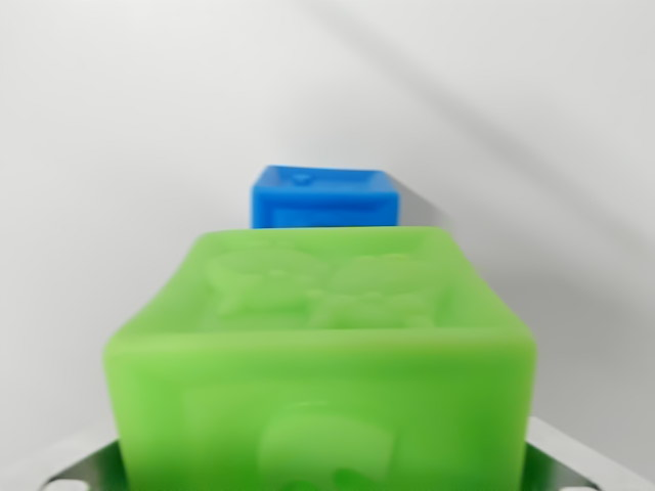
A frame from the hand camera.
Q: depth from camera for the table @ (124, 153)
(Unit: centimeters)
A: 22.7
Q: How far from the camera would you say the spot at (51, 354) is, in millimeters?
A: 253
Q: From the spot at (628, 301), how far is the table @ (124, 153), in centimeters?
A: 24.0
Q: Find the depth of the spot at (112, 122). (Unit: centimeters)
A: 22.4
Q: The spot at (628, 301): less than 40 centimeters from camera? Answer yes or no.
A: yes
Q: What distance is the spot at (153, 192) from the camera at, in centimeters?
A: 23.2
